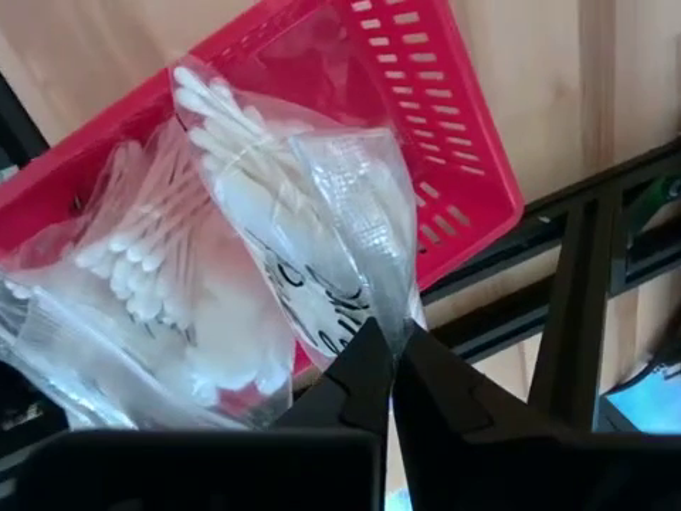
The picture puts the red basket seen at (460, 142) at a depth of 172mm.
Relative to the camera, the point at (399, 342) sits at a depth of 90mm.
Along the optical axis, the point at (617, 81) is offset behind the point at (58, 195) by 83mm.
The red basket seen at (460, 142) lies at a distance from the point at (399, 342) of about 106mm.
distance from the point at (561, 271) to the point at (58, 195) is roughly 196mm
